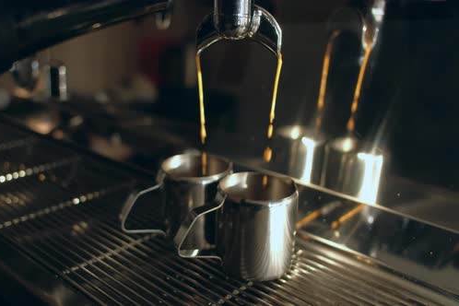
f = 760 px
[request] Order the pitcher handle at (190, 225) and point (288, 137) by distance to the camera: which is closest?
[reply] The pitcher handle at (190, 225) is in front.
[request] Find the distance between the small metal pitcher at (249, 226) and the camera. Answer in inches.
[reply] Estimated at 18.5 inches.
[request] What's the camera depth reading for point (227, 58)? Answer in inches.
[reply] Estimated at 24.5 inches.
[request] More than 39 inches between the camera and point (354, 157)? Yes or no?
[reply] No.
